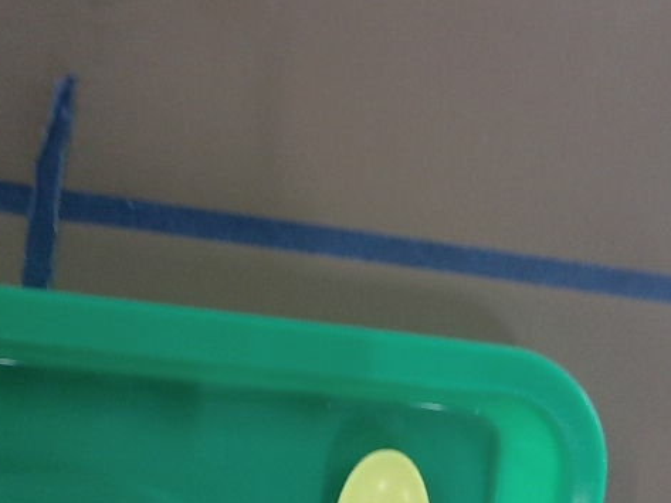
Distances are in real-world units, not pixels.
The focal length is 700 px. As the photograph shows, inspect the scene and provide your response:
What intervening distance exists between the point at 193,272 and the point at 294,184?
4.3 cm

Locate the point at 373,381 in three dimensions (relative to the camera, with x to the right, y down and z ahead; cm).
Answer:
(1.1, 3.7, 19.9)

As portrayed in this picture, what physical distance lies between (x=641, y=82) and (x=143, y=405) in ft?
0.661

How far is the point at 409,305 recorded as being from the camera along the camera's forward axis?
231mm

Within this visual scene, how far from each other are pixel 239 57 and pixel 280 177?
1.67 inches

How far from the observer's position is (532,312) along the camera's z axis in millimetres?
232

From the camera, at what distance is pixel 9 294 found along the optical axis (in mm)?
197

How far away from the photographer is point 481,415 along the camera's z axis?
0.225 metres

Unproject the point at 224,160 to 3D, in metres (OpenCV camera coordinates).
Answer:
(-0.036, -0.030, 0.235)

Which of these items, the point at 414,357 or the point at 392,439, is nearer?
the point at 414,357

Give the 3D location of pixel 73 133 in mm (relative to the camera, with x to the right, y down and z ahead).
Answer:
(-83, -37, 235)

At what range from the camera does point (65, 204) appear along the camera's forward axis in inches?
9.19

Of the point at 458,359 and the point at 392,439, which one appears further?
the point at 392,439

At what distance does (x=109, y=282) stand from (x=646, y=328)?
7.12 inches

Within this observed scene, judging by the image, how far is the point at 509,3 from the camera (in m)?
0.237

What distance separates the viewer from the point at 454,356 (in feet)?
0.646

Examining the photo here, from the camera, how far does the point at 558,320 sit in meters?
0.232

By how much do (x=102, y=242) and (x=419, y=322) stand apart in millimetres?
105

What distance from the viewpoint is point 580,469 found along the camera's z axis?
0.196 metres

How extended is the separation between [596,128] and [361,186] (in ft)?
0.281
